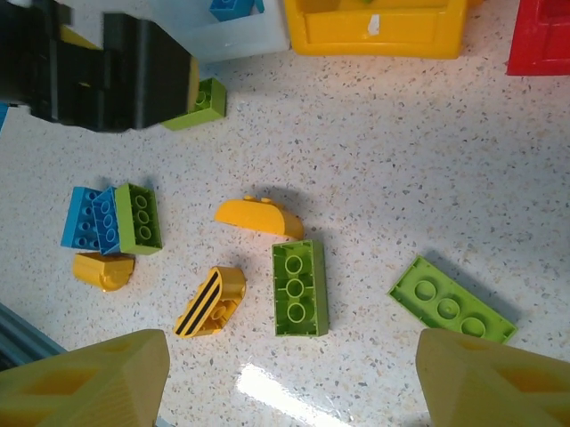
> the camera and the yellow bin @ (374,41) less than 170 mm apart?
No
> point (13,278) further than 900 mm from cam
No
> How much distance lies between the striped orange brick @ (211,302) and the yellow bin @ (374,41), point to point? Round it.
About 22 cm
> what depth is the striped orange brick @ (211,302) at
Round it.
About 25 cm
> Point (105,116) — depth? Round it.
About 19 cm
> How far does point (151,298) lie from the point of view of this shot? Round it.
About 33 cm
